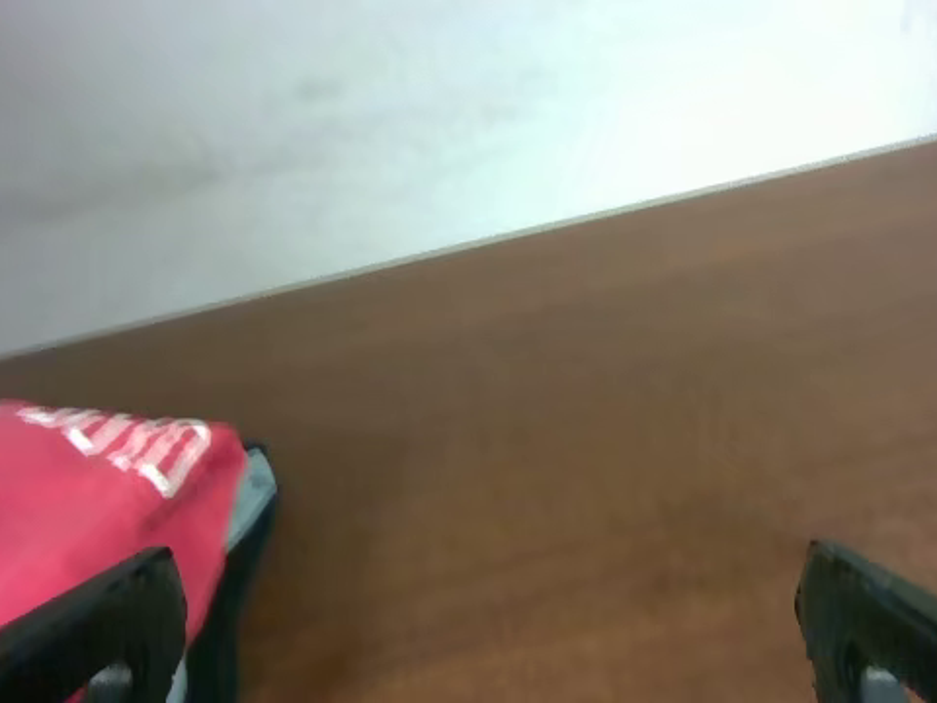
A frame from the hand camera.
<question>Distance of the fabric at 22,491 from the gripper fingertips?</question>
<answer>around 220 millimeters</answer>
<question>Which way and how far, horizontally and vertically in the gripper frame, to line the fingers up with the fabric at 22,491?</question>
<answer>left: 173 millimeters, then down: 75 millimeters</answer>
